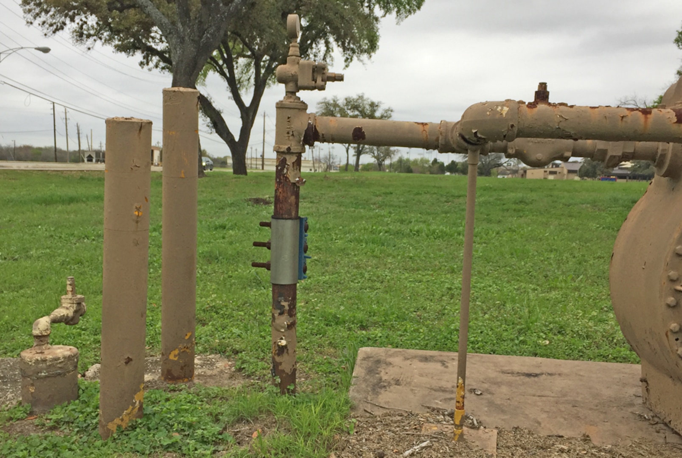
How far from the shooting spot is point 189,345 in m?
3.53

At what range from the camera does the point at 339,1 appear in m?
22.0

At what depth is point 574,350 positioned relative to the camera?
14.7 feet

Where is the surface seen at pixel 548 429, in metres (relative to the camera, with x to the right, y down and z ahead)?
(1.05, 1.02, 2.95)

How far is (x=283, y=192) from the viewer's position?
3.02 meters

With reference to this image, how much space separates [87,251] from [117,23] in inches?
603

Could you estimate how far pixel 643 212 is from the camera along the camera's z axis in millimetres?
2998

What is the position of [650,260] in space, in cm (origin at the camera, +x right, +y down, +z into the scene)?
(143, 14, 269)

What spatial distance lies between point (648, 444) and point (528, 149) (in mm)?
1552

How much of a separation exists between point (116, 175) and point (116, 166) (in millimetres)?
42

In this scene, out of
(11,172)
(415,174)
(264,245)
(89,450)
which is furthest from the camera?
(415,174)

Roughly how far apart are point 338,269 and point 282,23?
58.4 ft

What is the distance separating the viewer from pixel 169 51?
74.5ft

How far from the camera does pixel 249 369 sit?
384 centimetres

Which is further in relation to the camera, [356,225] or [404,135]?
[356,225]

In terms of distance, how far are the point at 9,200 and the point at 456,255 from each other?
994cm

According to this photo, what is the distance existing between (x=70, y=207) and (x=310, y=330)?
30.3 ft

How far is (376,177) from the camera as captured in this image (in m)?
27.5

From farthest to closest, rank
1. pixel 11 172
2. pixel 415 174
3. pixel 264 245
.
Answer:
pixel 415 174 > pixel 11 172 > pixel 264 245

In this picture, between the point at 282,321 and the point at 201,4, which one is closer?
the point at 282,321

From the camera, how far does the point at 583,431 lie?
2.94 meters

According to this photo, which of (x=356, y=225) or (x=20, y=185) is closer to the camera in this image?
(x=356, y=225)

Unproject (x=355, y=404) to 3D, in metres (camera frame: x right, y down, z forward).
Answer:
(0.08, 0.95, 3.16)
